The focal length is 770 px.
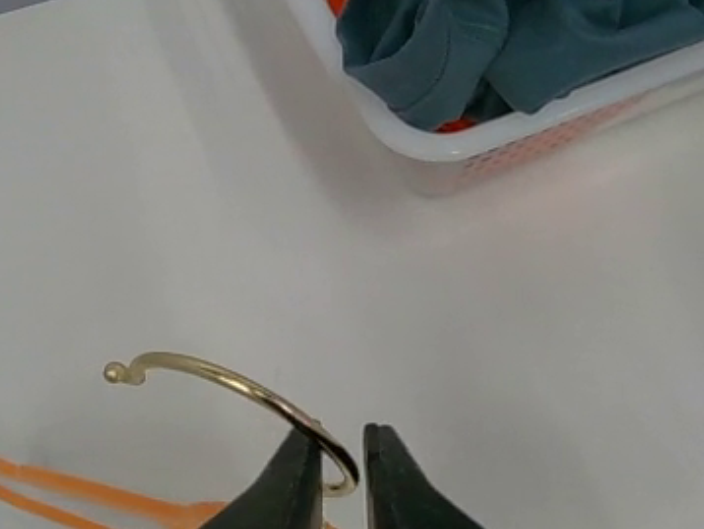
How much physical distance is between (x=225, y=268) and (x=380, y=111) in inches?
5.48

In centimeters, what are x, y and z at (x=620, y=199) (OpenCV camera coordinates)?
(15.9, -3.8, 45.9)

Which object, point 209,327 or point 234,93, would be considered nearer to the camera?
point 209,327

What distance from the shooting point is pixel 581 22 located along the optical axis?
0.337m

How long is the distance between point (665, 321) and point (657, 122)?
0.442 feet

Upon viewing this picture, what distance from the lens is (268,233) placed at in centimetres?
45.3

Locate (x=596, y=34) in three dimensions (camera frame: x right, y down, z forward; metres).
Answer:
(0.105, -0.097, 0.337)

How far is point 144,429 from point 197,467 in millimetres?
36

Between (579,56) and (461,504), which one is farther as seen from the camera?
(461,504)

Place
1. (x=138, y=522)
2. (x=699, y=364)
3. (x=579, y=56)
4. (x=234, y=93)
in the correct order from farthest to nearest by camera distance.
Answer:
(x=234, y=93) > (x=699, y=364) > (x=138, y=522) > (x=579, y=56)

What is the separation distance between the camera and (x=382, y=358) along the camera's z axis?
1.363 ft

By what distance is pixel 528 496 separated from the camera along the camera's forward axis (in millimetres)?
380

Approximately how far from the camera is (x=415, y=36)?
1.054ft

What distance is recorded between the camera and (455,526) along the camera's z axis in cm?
9.1

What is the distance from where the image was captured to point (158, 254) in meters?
0.447

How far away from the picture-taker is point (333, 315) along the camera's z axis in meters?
0.428

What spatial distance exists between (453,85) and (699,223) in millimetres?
202

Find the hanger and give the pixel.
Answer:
(225, 374)
